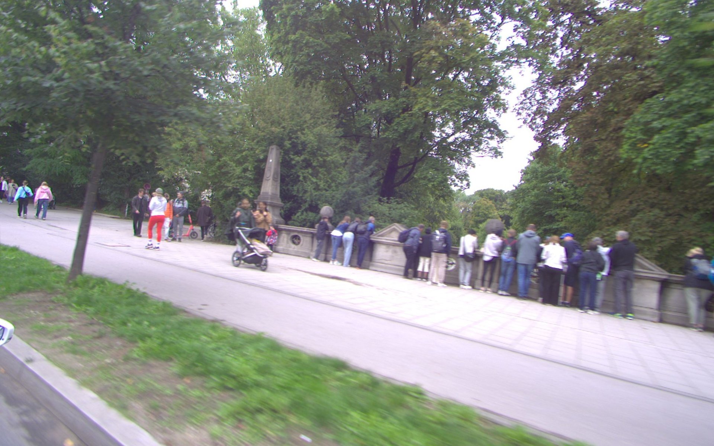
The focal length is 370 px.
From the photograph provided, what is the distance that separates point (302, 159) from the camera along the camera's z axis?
47.9ft

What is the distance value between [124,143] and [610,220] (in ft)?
55.1

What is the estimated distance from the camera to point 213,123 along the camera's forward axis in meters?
5.74

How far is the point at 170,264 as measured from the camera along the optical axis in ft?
26.8

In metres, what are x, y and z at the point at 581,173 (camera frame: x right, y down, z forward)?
(9.57, -2.47, 15.76)

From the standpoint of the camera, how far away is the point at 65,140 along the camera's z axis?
5649 millimetres

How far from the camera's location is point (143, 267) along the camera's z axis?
298 inches

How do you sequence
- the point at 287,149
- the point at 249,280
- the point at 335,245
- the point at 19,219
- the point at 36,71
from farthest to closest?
the point at 19,219, the point at 287,149, the point at 335,245, the point at 249,280, the point at 36,71

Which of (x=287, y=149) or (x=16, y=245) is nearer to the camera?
(x=16, y=245)

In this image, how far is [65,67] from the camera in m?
3.87

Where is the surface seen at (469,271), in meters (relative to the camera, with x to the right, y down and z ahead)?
(3.09, 1.04, 10.20)

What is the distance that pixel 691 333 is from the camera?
7.28 metres

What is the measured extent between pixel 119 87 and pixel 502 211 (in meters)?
82.7

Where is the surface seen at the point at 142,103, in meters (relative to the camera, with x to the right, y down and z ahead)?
(-3.06, -1.76, 5.20)

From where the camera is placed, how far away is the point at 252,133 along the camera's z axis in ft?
49.0

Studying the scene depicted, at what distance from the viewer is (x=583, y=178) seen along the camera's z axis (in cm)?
1560

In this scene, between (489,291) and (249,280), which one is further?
(489,291)

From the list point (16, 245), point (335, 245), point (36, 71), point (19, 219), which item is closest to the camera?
point (36, 71)

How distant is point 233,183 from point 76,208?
1972cm

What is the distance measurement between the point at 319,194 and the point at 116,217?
57.1 ft

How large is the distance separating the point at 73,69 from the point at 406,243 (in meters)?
8.51

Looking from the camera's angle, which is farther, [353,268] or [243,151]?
[243,151]

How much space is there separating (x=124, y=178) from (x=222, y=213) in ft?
40.8
